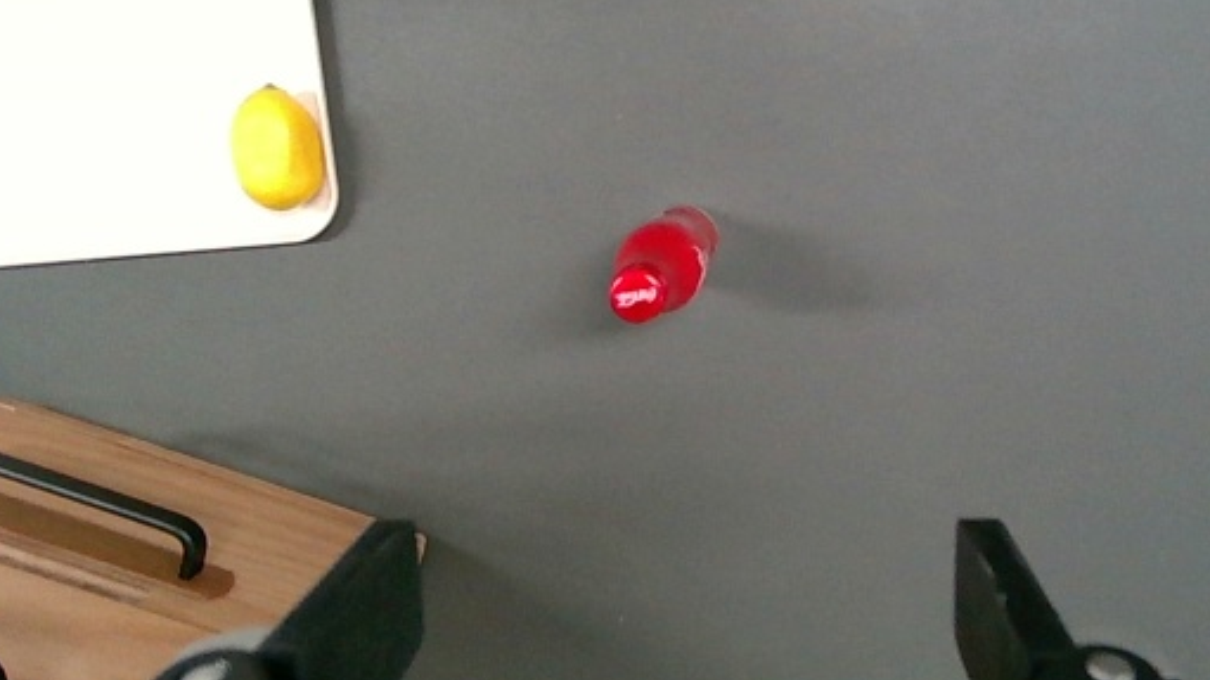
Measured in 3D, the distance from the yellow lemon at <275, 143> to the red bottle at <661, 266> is 29.9 centimetres.
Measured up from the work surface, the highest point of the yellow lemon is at 4.6 centimetres.
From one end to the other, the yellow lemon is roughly 7.9 centimetres.
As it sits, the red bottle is 19.0 centimetres tall.
